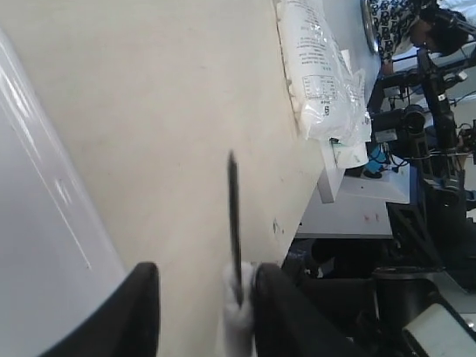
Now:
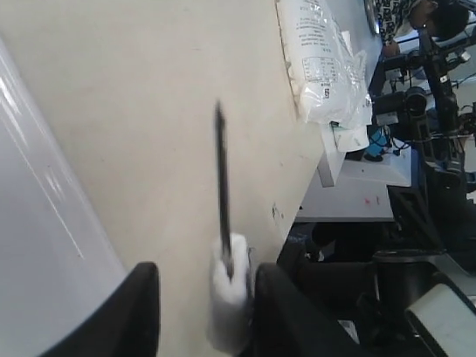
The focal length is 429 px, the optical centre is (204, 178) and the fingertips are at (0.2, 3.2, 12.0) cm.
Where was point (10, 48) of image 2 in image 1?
[26, 67]
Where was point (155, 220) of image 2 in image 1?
[159, 233]
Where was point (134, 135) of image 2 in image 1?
[140, 151]
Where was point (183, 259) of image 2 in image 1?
[187, 272]
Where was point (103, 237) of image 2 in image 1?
[110, 249]
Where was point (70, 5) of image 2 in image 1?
[81, 26]
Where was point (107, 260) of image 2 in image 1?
[114, 271]
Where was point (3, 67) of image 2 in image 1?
[19, 85]
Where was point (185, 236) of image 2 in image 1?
[189, 250]
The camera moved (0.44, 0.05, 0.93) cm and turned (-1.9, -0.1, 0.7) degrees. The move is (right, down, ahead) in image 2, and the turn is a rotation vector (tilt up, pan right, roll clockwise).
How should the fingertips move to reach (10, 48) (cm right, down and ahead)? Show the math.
Match in image 1: (26, 67)
Lens distortion: small
With the camera's turn undone = (26, 67) rotated by (1.9, 0.1, -0.7) degrees = (24, 54)
Parallax in x = 24 - 10 = 14 px
Pixels from centre = 24 - 204 = -180 px
Depth = (focal length · move right - pixels from centre · move ahead) / parallax = (429 · 0.44 - (-180) · 0.93) / 14 = (188.76 - (-167.4)) / 14 = 356.16 / 14 = 25.4 cm
Right of the camera ≈ -11.3 cm
Down from the camera ≈ -7.6 cm
Offset = (right, down, depth) - fingertips = (-11.3, -7.6, 25.4) - (0.2, 3.2, 12.0) = (-11.5, -10.8, 13.4) cm
Between the fingers? no
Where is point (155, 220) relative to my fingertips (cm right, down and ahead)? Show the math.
Match in image 1: (159, 233)
Lens distortion: small
With the camera's turn undone = (159, 233) rotated by (1.9, 0.1, -0.7) degrees = (161, 219)
Parallax in x = 161 - 155 = 6 px, too small to triangulate
Depth by eye ≈ 35.3 cm
Right of the camera = (x - centre x) · depth / focal length = (155 - 204) · 35.3 / 429 = -4.0 cm
Down from the camera = (y - centre y) · depth / focal length = (220 - 178) · 35.3 / 429 = 3.5 cm
Offset = (right, down, depth) - fingertips = (-4.0, 3.5, 35.3) - (0.2, 3.2, 12.0) = (-4.2, 0.3, 23.3) cm
Between the fingers? no
